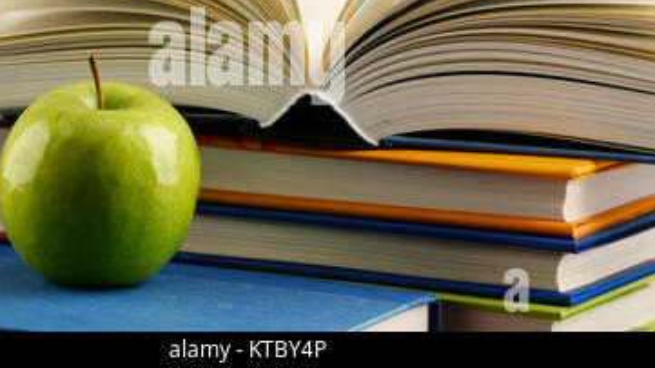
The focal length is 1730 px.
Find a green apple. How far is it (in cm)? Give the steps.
Position in the image: (98, 184)
Endpoints: (48, 278), (147, 91)
Size in the image = √((147 − 48)² + (278 − 91)²) = 212 px
Physical size ≈ 7.9 cm
Depth = focal length × physical size ÷ size in the image = 1730 × 7.9 ÷ 212 = 64.5 cm
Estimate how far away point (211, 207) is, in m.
0.720
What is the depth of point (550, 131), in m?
0.699
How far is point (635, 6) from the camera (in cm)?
68.2
